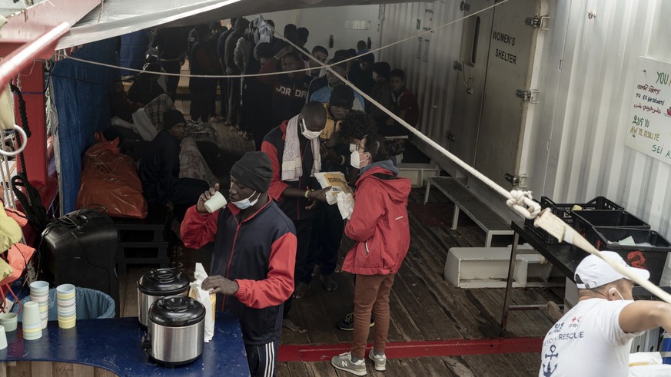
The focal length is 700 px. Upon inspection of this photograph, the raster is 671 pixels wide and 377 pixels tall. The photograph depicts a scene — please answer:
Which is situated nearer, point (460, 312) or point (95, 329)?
point (95, 329)

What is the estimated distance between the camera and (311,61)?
34.8 ft

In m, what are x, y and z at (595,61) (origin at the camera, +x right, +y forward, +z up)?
(2.11, 5.70, 1.04)

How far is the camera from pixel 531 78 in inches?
266

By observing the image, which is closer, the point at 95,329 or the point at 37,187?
the point at 95,329

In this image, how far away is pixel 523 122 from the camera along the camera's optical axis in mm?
6883

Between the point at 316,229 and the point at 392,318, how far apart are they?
3.35 ft

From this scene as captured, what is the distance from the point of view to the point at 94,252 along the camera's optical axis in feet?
16.9

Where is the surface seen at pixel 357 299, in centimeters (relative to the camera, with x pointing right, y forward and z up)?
(16, 512, -81)

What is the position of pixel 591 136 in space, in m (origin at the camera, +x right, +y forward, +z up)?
(2.10, 5.75, 0.43)

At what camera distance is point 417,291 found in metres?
6.62

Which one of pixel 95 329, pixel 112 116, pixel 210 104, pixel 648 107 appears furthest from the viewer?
pixel 210 104

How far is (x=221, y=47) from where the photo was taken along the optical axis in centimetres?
1238

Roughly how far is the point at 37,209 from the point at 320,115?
2.23 meters

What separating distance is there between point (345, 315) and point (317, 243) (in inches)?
26.5

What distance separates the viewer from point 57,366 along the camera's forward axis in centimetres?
340

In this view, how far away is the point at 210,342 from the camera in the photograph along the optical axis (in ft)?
11.9

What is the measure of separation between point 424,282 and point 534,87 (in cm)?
217

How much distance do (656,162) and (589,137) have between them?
973 mm

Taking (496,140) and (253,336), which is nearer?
(253,336)

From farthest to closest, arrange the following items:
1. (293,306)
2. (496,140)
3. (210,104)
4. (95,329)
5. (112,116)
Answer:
(210,104), (112,116), (496,140), (293,306), (95,329)

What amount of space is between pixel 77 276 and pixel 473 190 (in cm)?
483

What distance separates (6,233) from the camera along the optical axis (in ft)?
10.4
